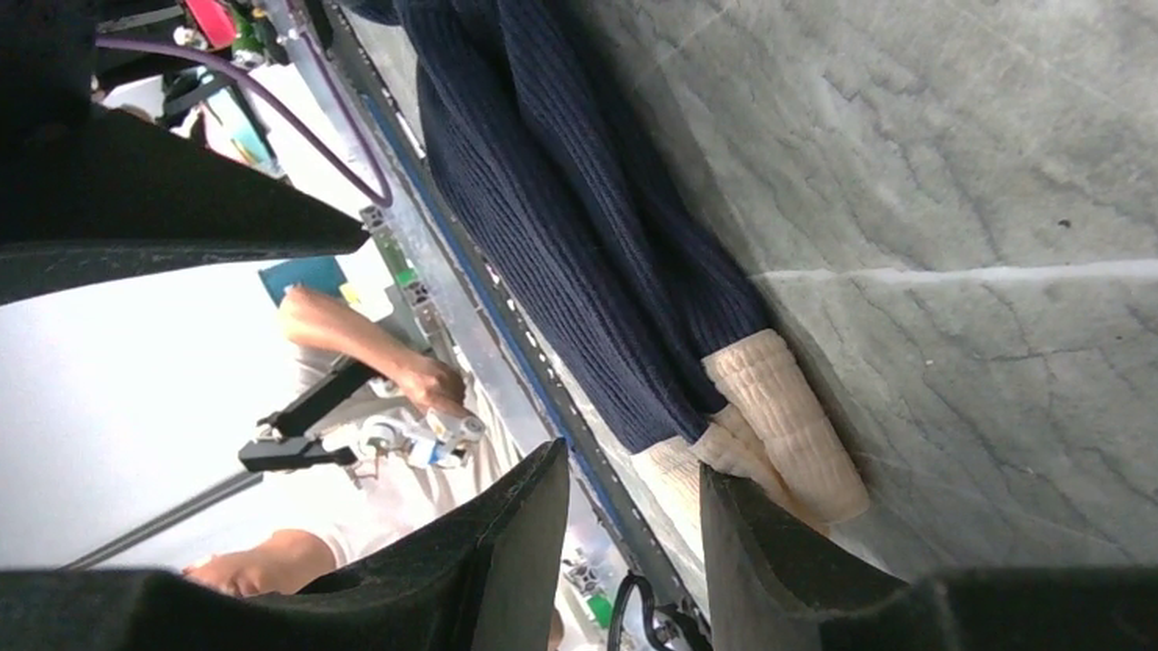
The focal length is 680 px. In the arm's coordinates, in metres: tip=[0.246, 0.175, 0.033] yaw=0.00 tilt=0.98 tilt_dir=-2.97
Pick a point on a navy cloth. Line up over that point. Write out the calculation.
Navy cloth: at (639, 298)
Spot straight below the gripper: (637, 454)
Offset right in the image ≈ -0.011 m
Offset up in the image ≈ 0.037 m
Image right, in the arm's axes = (cos(yaw), sin(yaw)) = (cos(0.00), sin(0.00)) = (1.000, 0.000)
Image up, in the arm's axes = (-sin(yaw), cos(yaw)) = (0.000, 1.000)
Move = offset right * image right + offset up * image up = -0.011 * (1.000, 0.000) + 0.037 * (0.000, 1.000) = (-0.011, 0.037) m
Target = tip + move = (0.246, 0.175) + (-0.011, 0.037) = (0.235, 0.212) m
Distance to move = sqrt((-0.011)^2 + 0.037^2) = 0.039 m
Lined up to begin with (within 0.02 m)? 0.039 >= 0.02, so no
